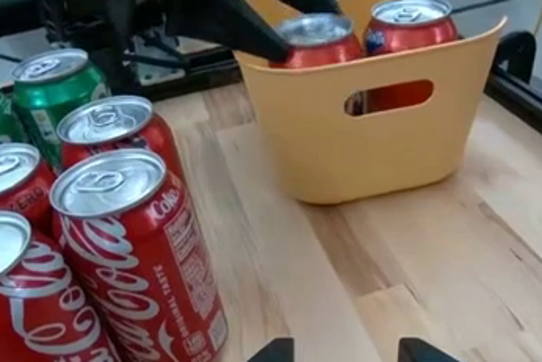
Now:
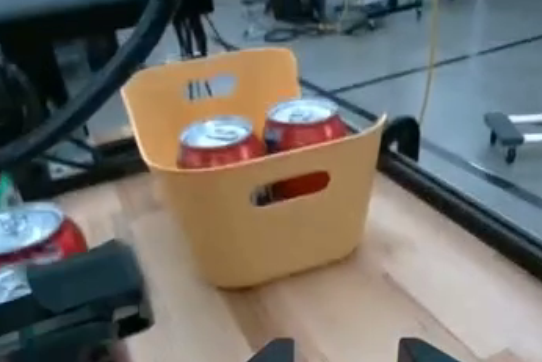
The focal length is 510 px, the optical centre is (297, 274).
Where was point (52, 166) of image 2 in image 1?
[141, 73]
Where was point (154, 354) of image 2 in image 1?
[233, 264]
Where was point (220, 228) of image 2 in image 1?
[309, 137]
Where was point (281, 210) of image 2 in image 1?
[376, 122]
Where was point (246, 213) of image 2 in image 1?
[338, 123]
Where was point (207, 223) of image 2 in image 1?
[297, 131]
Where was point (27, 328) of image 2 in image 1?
moved
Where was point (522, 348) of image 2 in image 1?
out of view
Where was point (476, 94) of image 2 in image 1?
out of view
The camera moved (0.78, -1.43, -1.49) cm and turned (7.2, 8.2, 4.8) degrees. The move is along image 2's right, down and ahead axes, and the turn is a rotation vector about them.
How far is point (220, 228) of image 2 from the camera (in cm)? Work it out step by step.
Match in image 1: (309, 137)
Lens distortion: small
Corrected for the turn = (309, 137) rotated by (-7.2, -8.2, -4.8) degrees = (228, 206)
Disparity in y = 206 - 228 = -22 px
Pixels from centre = 206 - 274 = -68 px
Depth = (focal length * move down - pixels from centre * move ahead) / disparity = (510 * (-1.43) - (-68) * (-1.49)) / (-22) = (-729.3 - 101.32) / (-22) = -830.62 / (-22) = 37.8 cm
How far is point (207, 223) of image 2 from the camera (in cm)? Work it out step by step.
Match in image 1: (297, 131)
Lens distortion: small
Corrected for the turn = (297, 131) rotated by (-7.2, -8.2, -4.8) degrees = (215, 200)
Disparity in y = 200 - 223 = -23 px
Pixels from centre = 200 - 274 = -74 px
Depth = (focal length * move down - pixels from centre * move ahead) / disparity = (510 * (-1.43) - (-74) * (-1.49)) / (-23) = (-729.3 - 110.26) / (-23) = -839.56 / (-23) = 36.5 cm
